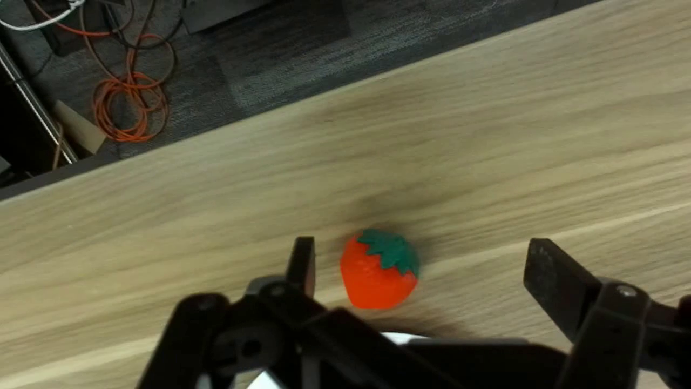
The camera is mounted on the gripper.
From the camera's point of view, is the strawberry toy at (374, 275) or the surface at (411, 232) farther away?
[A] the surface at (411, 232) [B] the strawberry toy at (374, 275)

A

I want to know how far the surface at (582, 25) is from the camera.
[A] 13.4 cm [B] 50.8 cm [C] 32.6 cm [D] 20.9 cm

D

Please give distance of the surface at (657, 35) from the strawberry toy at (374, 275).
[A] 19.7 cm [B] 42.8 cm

A

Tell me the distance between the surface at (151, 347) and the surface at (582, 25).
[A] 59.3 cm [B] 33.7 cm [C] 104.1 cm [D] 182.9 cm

B

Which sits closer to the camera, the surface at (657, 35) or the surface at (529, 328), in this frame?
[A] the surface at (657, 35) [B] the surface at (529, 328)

A

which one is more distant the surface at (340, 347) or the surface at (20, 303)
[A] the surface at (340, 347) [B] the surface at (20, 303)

B

